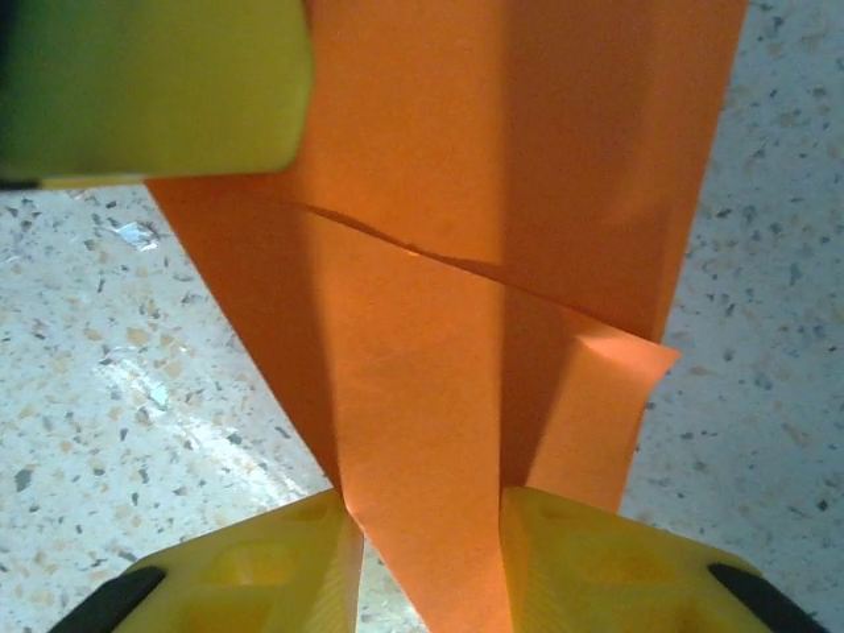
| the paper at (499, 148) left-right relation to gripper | Right. |
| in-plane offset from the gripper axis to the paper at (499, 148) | 0.4 in right, then 2.4 in up. |
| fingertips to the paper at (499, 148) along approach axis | 0.9 in. |
